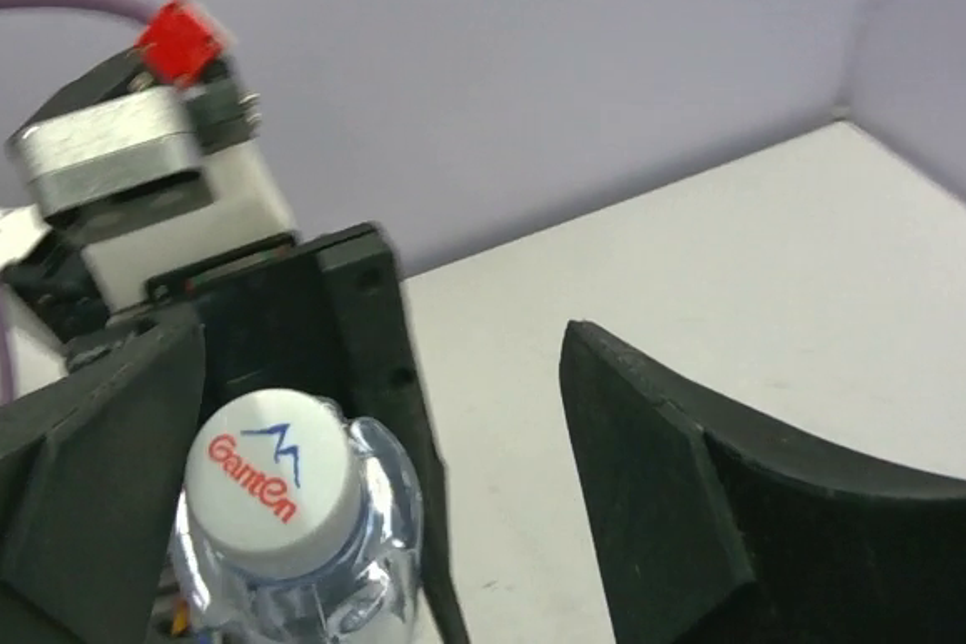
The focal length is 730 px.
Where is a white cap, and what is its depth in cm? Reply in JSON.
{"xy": [269, 472], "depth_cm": 13.0}
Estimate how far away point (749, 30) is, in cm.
76.8
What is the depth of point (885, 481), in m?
0.068
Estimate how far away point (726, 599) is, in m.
0.077
